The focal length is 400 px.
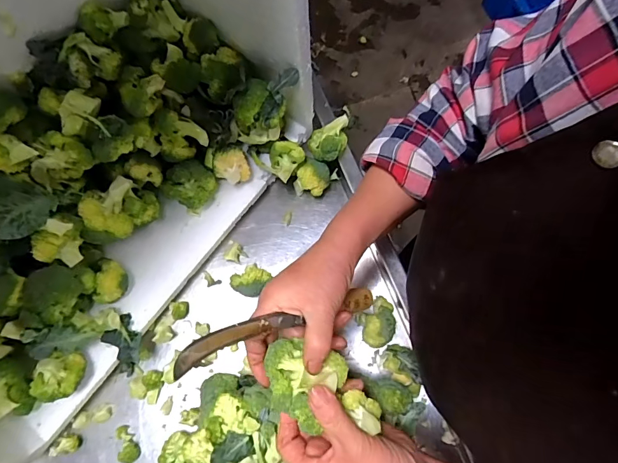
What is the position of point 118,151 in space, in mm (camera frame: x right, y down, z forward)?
(-208, -88, 433)

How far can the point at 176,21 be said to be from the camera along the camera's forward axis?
465 mm

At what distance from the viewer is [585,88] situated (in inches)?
8.30

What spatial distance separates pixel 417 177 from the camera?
0.36 metres

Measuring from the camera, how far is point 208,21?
0.47 metres

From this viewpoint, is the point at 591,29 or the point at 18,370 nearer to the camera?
the point at 591,29

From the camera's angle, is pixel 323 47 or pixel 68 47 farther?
pixel 323 47

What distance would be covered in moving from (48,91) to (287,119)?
0.915 ft

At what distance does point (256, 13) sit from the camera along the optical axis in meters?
0.40

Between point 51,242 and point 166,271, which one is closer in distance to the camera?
point 51,242

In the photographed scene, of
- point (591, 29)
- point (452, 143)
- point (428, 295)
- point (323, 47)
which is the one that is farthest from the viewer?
point (323, 47)

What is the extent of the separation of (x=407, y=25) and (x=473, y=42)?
156.3 centimetres

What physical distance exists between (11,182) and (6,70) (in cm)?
11.9

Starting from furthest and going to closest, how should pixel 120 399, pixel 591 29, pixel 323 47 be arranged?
pixel 323 47 → pixel 120 399 → pixel 591 29

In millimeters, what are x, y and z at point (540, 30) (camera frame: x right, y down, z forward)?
(159, -138, 279)

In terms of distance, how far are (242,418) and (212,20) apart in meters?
0.44

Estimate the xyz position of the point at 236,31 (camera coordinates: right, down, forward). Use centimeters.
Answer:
(-8.2, -22.7, 45.4)

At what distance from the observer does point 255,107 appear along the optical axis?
17.97 inches

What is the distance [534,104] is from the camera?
23.8 cm

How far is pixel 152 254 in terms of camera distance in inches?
20.26

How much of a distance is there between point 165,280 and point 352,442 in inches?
12.55

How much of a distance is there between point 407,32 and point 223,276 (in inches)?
61.43

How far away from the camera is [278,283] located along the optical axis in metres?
0.33
